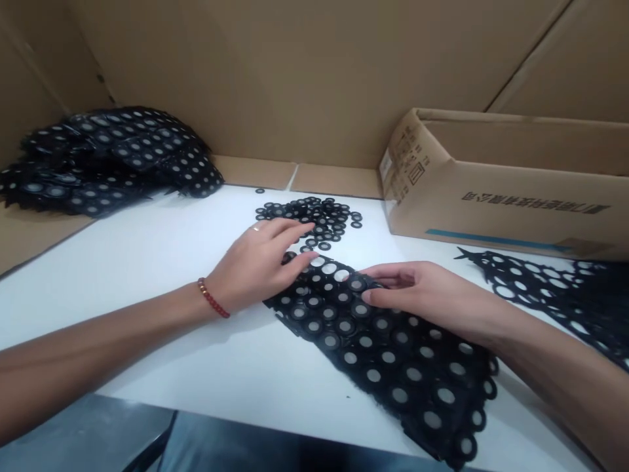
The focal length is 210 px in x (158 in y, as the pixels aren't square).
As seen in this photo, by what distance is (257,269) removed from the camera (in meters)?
0.182

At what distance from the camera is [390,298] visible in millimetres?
184

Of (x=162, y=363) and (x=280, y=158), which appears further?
(x=280, y=158)

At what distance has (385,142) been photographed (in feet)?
1.702

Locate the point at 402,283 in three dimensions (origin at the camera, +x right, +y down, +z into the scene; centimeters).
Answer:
(9.0, 6.6, 22.8)

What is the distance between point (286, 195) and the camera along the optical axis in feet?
1.322

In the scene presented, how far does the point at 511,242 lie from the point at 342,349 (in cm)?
32.3

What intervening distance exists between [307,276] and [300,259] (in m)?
0.053

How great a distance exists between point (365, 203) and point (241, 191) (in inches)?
9.68

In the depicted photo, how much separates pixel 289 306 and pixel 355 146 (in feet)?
1.658

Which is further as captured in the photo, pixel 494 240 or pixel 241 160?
pixel 241 160

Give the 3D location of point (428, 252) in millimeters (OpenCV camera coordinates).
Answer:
(166, 32, 327)

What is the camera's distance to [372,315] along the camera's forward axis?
204 mm

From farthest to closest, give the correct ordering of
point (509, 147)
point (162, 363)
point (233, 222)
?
point (509, 147), point (233, 222), point (162, 363)

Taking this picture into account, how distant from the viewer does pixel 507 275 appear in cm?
30.7

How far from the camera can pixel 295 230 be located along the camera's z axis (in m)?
0.220

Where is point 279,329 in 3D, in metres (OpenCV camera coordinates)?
(-0.036, 0.125, 0.207)

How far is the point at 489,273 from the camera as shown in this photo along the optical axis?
30.4 cm

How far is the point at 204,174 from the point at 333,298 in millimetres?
346

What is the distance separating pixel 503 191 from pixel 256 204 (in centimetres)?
33.5

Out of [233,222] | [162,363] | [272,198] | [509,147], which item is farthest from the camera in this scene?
[509,147]

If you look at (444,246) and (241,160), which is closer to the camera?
(444,246)

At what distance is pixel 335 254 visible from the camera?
29.6 centimetres
